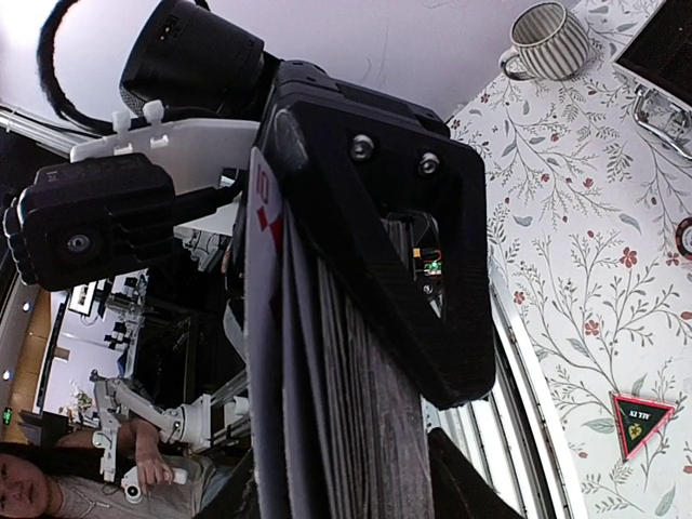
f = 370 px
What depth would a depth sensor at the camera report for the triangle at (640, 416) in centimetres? 22.8 cm, roughly.
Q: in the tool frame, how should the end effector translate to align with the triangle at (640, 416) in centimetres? 25.2 cm right and 13.4 cm down in the tool frame.
